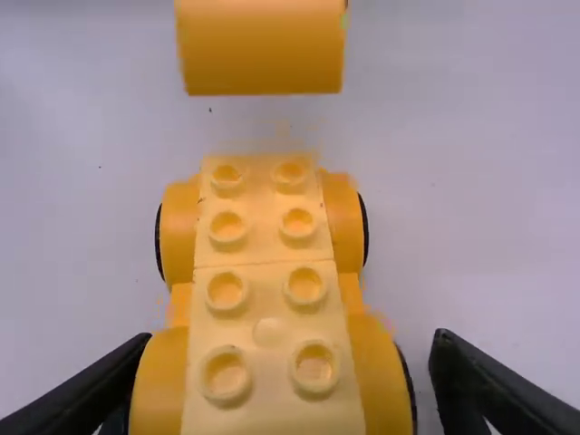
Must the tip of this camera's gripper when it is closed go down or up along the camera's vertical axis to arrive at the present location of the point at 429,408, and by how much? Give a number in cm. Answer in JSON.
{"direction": "down", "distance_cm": 1.7}

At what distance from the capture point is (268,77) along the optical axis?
75 mm

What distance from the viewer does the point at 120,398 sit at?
76 millimetres

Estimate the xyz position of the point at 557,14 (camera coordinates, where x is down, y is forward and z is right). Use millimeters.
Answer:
(-147, 250, 189)

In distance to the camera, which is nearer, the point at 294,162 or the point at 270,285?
the point at 270,285

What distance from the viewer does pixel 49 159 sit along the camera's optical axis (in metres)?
0.154

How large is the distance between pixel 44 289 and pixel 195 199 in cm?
6.7

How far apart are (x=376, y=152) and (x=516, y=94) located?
3.80 inches

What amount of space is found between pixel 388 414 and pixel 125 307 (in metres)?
0.088

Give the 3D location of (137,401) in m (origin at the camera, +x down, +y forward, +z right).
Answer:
(0.032, 0.063, -0.027)

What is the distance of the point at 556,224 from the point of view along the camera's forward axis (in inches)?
5.44

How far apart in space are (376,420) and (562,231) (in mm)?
120

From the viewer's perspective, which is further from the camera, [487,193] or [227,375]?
[487,193]

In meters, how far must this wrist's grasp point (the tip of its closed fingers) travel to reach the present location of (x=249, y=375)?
0.037

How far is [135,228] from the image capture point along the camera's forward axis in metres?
0.133

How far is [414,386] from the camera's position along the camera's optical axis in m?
0.102

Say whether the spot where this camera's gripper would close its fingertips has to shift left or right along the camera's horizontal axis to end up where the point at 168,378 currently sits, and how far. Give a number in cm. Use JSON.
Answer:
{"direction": "left", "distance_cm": 2.3}

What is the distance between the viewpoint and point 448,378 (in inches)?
3.30

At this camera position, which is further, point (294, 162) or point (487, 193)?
point (487, 193)

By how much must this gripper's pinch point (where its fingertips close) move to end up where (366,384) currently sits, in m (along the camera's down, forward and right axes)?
(-0.005, -0.030, 0.013)

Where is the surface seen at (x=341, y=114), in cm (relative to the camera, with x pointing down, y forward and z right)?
(-5.3, 17.6, 2.5)

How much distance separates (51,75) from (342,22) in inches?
7.47

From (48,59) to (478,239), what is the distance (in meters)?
0.242

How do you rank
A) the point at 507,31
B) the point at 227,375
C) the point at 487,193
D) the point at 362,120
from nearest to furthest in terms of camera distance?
the point at 227,375, the point at 487,193, the point at 362,120, the point at 507,31

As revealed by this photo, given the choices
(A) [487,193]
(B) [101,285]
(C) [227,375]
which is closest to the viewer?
(C) [227,375]

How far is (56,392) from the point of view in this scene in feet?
0.208

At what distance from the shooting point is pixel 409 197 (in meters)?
0.145
